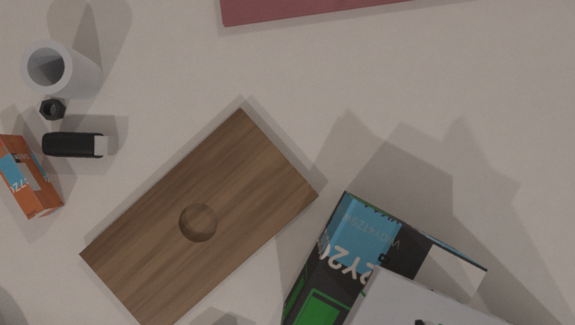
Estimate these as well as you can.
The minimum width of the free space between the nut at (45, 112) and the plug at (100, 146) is 9 millimetres.
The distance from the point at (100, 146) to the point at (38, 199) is 50 millimetres.
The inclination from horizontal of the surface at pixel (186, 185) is 0 degrees.
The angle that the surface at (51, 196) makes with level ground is 90 degrees.
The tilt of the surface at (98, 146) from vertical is 90 degrees.
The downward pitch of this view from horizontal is 87 degrees.
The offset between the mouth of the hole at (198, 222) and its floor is 6 millimetres.
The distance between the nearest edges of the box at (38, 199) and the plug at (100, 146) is 13 millimetres.
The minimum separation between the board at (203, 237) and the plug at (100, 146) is 33 millimetres.
